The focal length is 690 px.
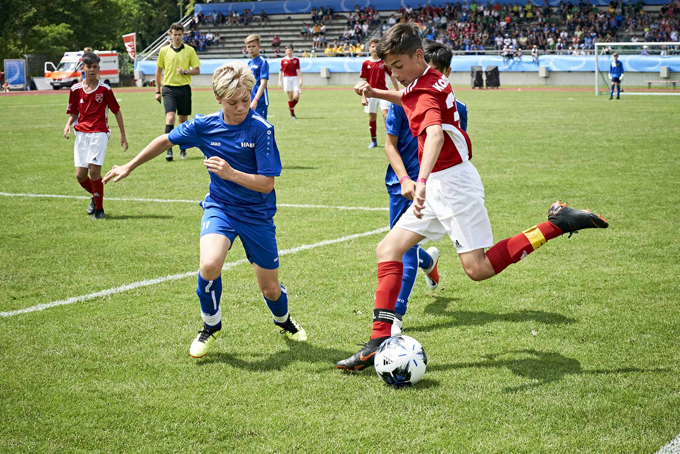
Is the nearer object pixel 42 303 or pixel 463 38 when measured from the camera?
pixel 42 303

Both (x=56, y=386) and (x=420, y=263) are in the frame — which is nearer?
(x=56, y=386)

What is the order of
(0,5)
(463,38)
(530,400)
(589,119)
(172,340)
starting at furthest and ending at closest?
(0,5), (463,38), (589,119), (172,340), (530,400)

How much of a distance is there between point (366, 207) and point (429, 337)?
4.50 m

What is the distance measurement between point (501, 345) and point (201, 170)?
8791mm

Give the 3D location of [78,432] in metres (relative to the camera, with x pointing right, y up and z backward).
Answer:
(-1.32, -1.04, -3.47)

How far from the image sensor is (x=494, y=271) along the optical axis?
14.1ft

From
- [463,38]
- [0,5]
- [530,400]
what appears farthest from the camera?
[0,5]

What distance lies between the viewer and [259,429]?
3514 mm

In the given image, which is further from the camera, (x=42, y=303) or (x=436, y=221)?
(x=42, y=303)

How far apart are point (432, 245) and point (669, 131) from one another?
11914 millimetres

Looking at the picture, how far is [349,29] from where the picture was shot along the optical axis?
5362 cm

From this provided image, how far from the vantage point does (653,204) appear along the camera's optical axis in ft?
29.3

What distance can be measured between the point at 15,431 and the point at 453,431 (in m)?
2.20

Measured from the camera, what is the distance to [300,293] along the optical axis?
19.0ft

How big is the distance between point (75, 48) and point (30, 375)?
65269 millimetres

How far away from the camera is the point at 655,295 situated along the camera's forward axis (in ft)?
18.1

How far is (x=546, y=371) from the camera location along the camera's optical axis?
13.8 ft

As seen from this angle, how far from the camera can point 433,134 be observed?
396 centimetres

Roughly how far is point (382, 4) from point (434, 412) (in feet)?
182

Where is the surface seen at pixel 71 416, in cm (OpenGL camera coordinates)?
(-142, -100, -365)

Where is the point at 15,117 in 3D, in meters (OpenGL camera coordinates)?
(-11.30, 3.83, -24.03)

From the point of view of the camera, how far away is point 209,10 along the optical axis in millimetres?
61656
